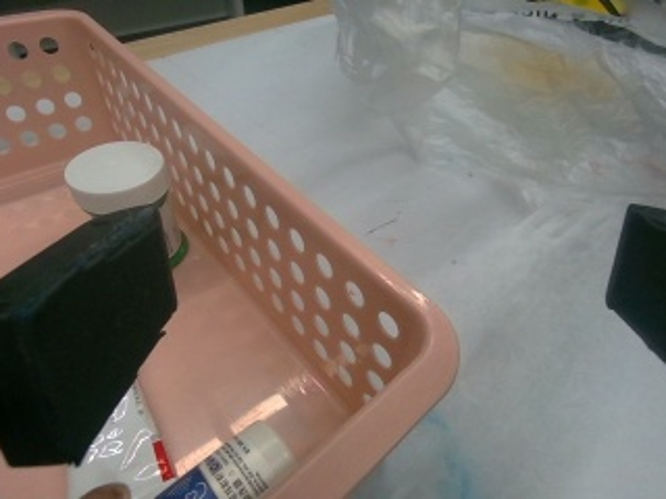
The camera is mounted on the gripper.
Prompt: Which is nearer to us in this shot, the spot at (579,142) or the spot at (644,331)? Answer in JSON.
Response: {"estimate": "spot at (644,331)"}

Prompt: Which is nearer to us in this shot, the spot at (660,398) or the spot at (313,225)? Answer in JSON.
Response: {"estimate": "spot at (313,225)"}

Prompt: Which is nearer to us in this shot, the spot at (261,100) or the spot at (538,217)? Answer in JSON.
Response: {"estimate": "spot at (538,217)"}

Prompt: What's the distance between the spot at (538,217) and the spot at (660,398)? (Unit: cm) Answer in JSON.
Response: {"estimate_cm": 11.9}

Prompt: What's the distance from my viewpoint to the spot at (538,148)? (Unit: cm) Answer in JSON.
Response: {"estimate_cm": 31.5}

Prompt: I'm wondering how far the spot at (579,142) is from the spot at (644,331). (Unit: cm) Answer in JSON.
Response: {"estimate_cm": 29.7}

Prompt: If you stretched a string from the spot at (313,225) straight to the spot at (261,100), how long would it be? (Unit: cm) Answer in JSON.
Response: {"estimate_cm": 24.9}

